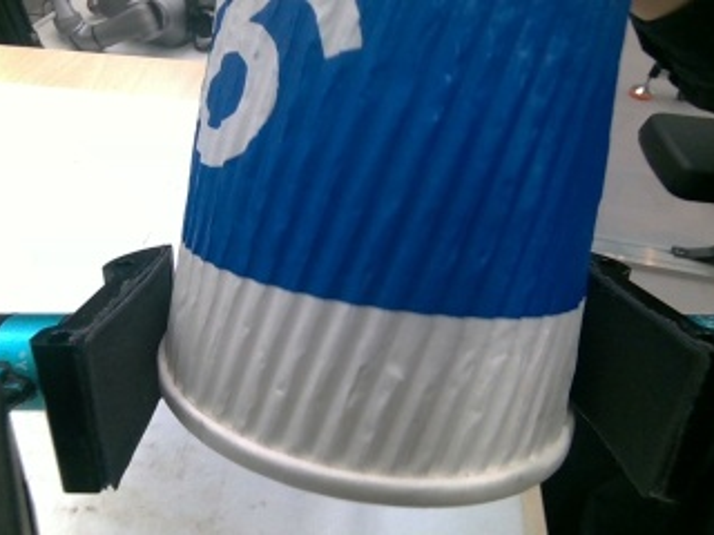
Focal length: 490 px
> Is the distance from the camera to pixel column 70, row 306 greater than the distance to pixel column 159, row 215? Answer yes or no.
no
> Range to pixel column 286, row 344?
6.4 cm
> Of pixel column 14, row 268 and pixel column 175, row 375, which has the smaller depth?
pixel column 175, row 375
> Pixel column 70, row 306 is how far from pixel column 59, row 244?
5.9 cm
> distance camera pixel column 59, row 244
31.8 cm
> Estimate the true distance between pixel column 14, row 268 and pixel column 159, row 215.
10.1 cm
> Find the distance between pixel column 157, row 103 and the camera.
44.5 cm
